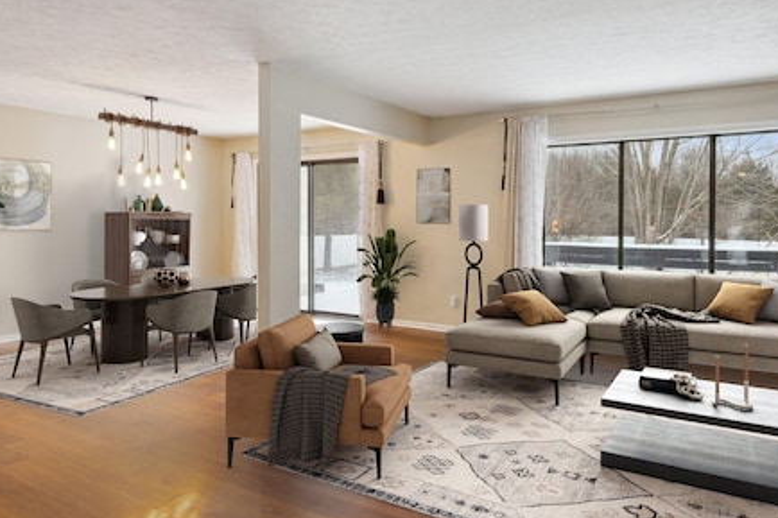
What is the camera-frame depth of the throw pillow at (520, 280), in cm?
528.9
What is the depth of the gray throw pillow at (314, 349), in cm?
329.7
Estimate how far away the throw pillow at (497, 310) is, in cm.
483.6
